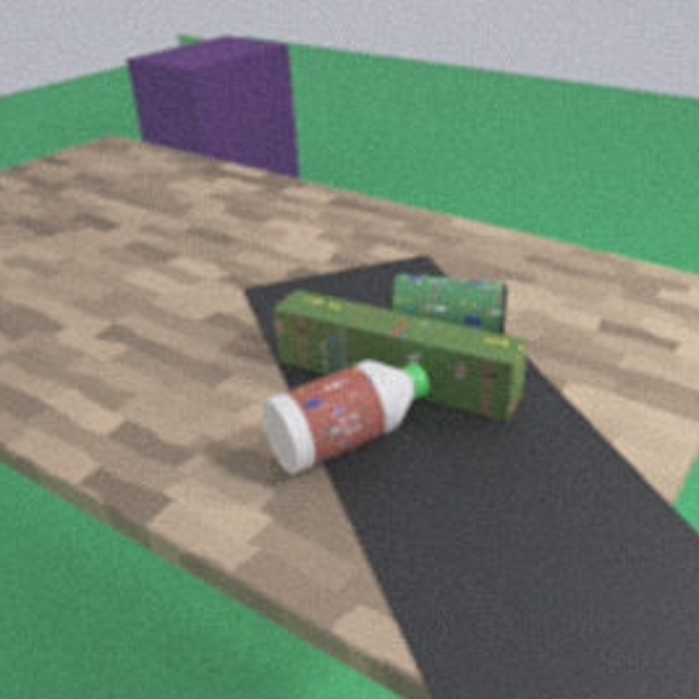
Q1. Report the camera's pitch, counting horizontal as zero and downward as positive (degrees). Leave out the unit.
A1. 33

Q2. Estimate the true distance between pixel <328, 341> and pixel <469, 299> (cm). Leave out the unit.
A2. 15.1

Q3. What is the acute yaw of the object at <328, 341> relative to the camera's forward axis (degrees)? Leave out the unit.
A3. 60

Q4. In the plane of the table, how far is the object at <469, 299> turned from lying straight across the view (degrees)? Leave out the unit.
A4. 13

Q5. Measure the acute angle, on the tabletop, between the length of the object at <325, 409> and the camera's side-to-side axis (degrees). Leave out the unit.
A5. 31

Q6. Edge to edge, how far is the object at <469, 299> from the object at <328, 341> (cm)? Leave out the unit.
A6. 2.9

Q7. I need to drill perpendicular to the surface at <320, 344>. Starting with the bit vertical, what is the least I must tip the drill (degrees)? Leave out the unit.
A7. 90

